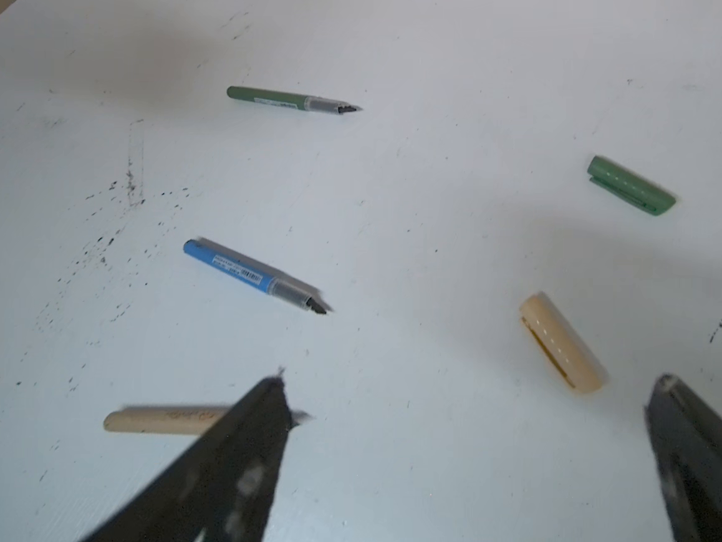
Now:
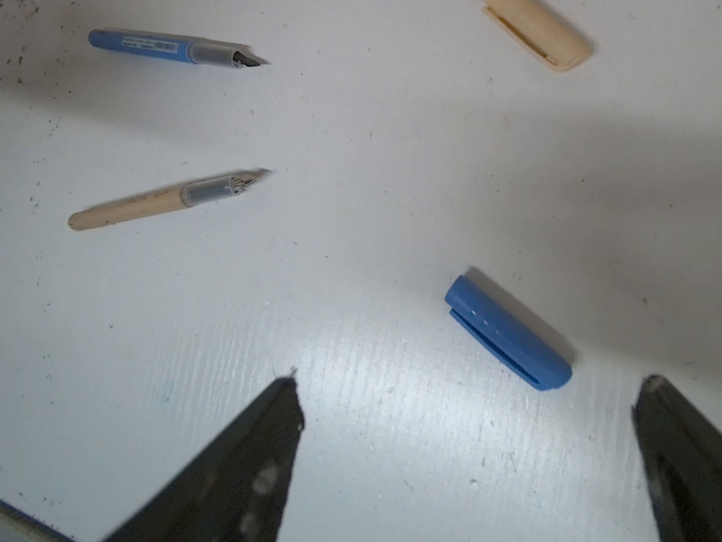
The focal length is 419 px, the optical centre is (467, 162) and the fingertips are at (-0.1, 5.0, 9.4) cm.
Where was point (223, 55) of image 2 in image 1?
[298, 297]
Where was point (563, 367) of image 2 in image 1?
out of view
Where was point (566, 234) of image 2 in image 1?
out of view
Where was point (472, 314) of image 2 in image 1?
out of view
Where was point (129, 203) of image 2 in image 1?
[171, 417]
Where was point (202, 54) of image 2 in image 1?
[280, 291]
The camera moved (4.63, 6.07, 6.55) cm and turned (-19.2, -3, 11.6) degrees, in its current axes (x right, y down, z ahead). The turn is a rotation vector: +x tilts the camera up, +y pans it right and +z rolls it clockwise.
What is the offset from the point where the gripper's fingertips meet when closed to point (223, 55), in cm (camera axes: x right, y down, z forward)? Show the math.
Same point in image 1: (298, 297)
Lens distortion: small
With the camera's turn undone = (298, 297) rotated by (19.2, 3, -11.6) degrees = (347, 178)
Parallax in x = 347 - 223 = 124 px
Pixels from centre = 347 - 467 = -120 px
Depth = (focal length * move right - pixels from centre * move ahead) / parallax = (419 * 4.63 - (-120) * 6.55) / 124 = (1939.97 - (-786)) / 124 = 2725.97 / 124 = 22.0 cm
Right of the camera ~ -12.9 cm
Down from the camera ~ -5.3 cm
Offset = (right, down, depth) - fingertips = (-12.9, -5.3, 22.0) - (-0.1, 5.0, 9.4) = (-12.8, -10.3, 12.6) cm
If I closed now, would that point be between the fingertips? no
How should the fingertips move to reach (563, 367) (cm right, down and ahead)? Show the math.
Same point in image 1: out of view, so can't triangulate
Depth by eye ~ 16.8 cm
Right of the camera ~ 3.8 cm
Down from the camera ~ 7.7 cm
Offset = (right, down, depth) - fingertips = (3.8, 7.7, 16.8) - (-0.1, 5.0, 9.4) = (3.9, 2.7, 7.4) cm
If I closed now, would that point be between the fingertips? no
